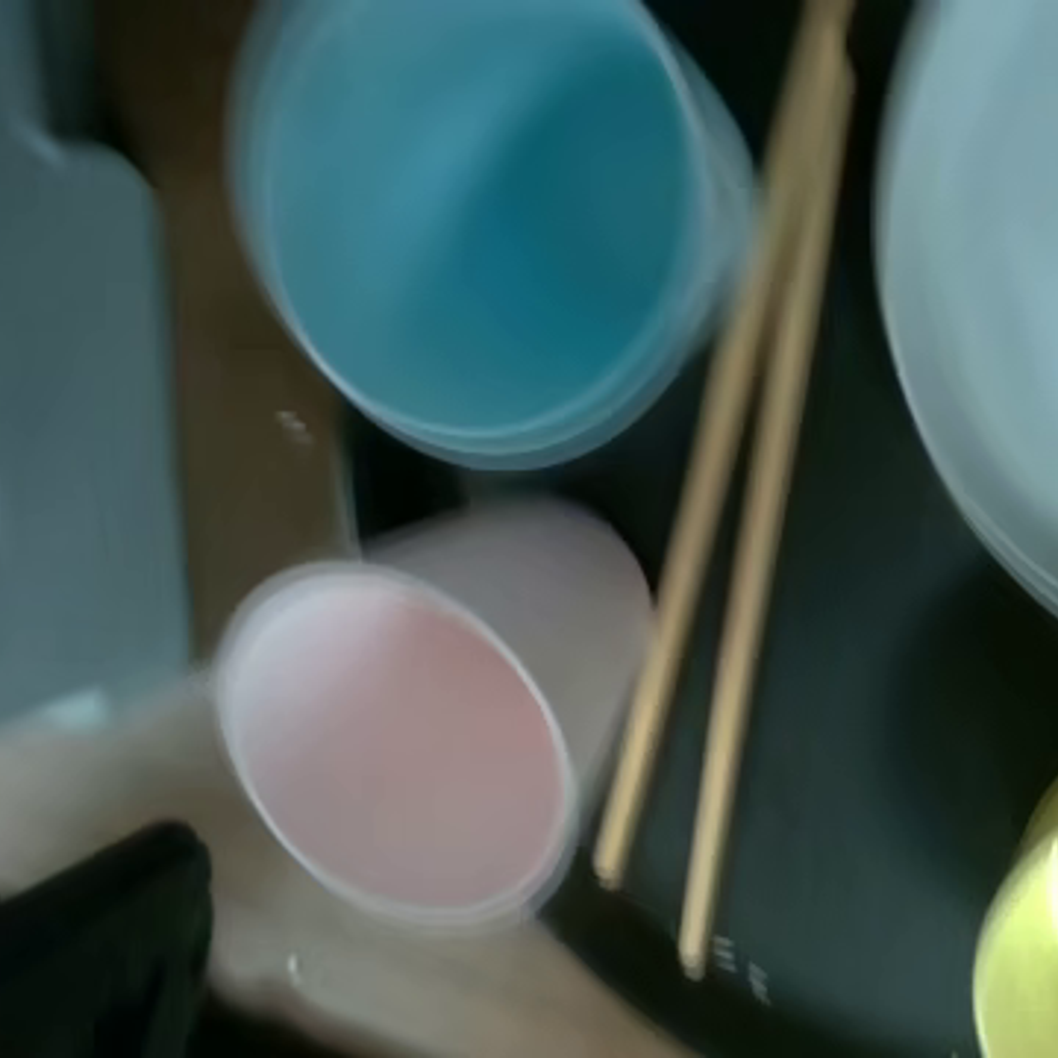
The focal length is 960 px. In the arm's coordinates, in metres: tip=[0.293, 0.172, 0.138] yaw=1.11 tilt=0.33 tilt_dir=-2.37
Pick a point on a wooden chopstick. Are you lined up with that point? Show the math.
Wooden chopstick: at (806, 283)
Spot straight below the gripper: (840, 490)
Offset right in the image ≈ -0.010 m
Offset up in the image ≈ 0.047 m
Image right, in the arm's axes = (cos(yaw), sin(yaw)) = (cos(1.11), sin(1.11)) = (0.445, 0.896)
Image up, in the arm's axes = (-sin(yaw), cos(yaw)) = (-0.896, 0.445)
Move = offset right × image right + offset up × image up = -0.010 × (0.445, 0.896) + 0.047 × (-0.896, 0.445) = (-0.047, 0.012) m
Goal = tip + move = (0.293, 0.172) + (-0.047, 0.012) = (0.246, 0.184) m
Length of the move = √((-0.047)² + 0.012²) = 0.049 m
Lined up (within 0.02 m)? 0.049 ≥ 0.02, so no
